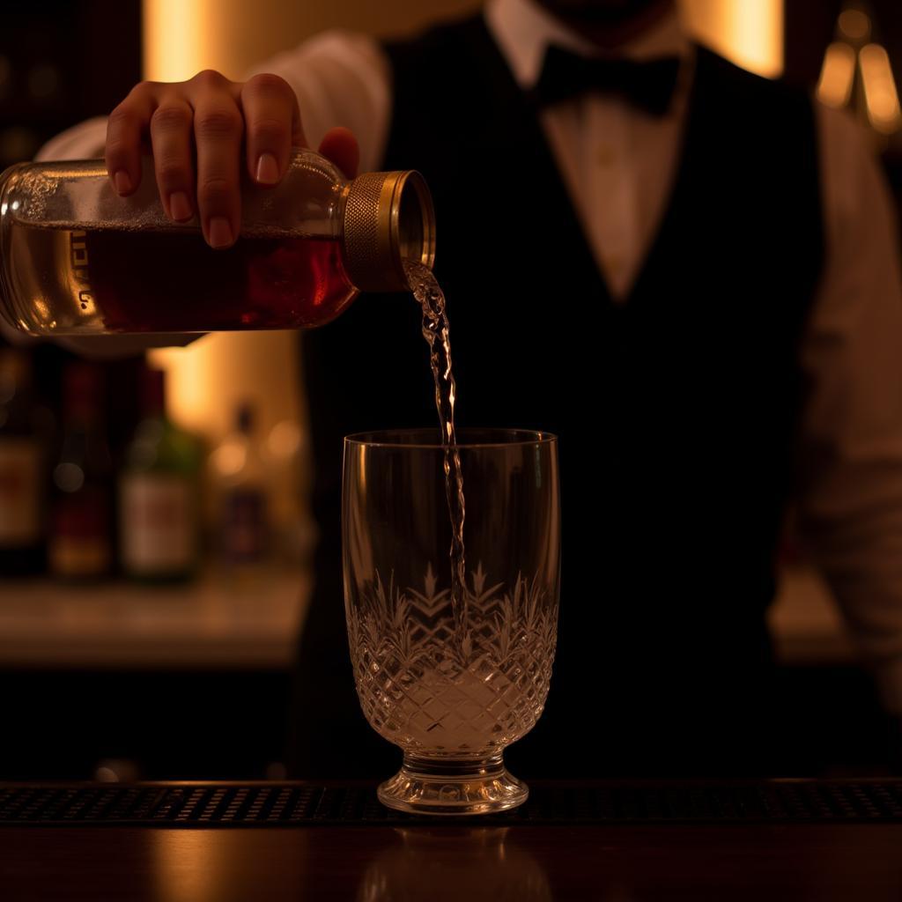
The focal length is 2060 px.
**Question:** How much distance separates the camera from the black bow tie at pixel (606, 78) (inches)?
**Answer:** 66.4 inches

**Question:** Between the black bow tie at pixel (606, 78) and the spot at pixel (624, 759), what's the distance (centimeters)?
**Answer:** 55.2 centimeters

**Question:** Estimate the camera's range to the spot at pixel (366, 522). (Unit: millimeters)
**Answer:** 1118 millimeters

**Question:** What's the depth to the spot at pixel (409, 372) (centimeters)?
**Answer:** 166.3 centimeters

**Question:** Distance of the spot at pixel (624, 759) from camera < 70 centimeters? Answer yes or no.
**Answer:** no

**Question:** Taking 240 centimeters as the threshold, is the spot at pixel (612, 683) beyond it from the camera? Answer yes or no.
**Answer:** no

